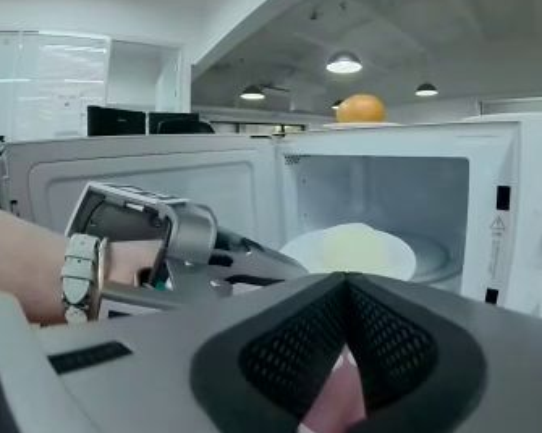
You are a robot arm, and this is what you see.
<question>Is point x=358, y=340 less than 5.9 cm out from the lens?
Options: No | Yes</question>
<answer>No</answer>
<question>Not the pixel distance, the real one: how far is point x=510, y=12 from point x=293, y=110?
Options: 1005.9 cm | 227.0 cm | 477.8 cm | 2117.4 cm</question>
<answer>477.8 cm</answer>
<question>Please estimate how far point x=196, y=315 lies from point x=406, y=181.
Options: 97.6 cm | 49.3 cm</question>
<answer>49.3 cm</answer>
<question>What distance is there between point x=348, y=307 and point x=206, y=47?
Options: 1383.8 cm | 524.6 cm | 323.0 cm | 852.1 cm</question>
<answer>323.0 cm</answer>
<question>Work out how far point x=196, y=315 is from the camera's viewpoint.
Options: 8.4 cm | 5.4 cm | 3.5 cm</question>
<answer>8.4 cm</answer>
